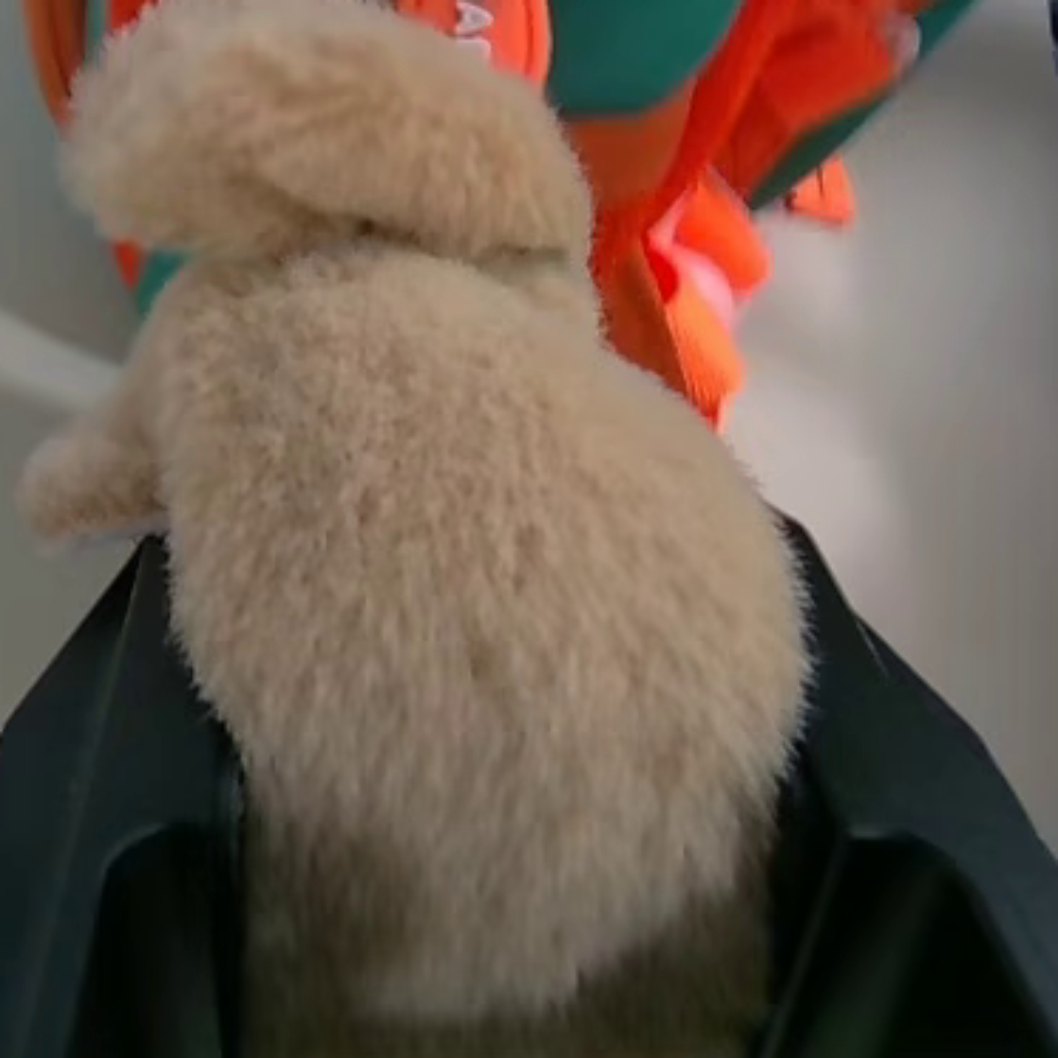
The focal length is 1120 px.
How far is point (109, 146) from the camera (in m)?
0.073
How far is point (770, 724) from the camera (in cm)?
6.1
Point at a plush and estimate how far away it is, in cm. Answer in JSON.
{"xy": [452, 642], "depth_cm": 5.9}
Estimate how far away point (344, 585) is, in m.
0.061
